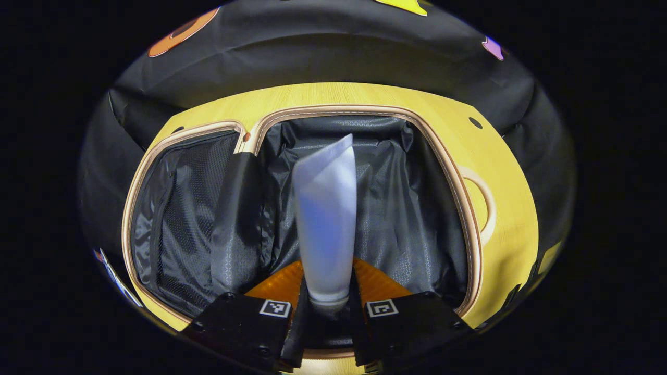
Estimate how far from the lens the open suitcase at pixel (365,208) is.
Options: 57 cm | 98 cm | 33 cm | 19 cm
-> 19 cm
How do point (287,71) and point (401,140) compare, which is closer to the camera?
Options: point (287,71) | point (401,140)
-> point (401,140)
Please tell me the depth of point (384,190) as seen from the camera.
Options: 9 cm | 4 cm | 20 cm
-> 20 cm
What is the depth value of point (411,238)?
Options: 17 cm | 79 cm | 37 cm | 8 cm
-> 17 cm
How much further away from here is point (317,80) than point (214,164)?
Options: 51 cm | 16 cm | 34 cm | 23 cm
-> 16 cm
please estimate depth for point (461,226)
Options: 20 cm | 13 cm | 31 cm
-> 13 cm
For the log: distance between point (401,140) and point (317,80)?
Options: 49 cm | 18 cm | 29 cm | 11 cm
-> 29 cm
